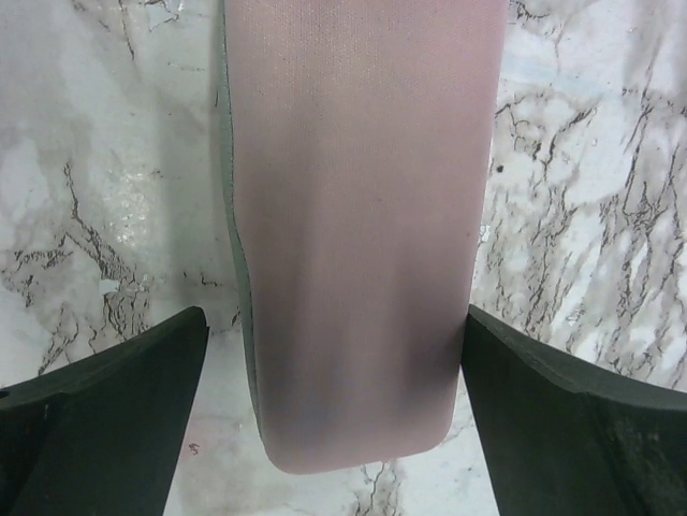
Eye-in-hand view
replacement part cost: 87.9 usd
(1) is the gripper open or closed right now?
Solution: it's open, with its two fingers spread apart.
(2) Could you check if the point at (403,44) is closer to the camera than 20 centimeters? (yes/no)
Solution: Yes.
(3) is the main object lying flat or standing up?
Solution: lying flat
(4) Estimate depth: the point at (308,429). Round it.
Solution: Around 13 centimeters.
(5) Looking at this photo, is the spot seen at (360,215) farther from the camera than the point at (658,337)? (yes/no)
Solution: No.
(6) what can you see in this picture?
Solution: a long pinkish object, a marbled surface, two dark gripper fingers
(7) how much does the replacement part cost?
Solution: 87.9 usd
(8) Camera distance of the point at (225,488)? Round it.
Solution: Around 20 centimeters.
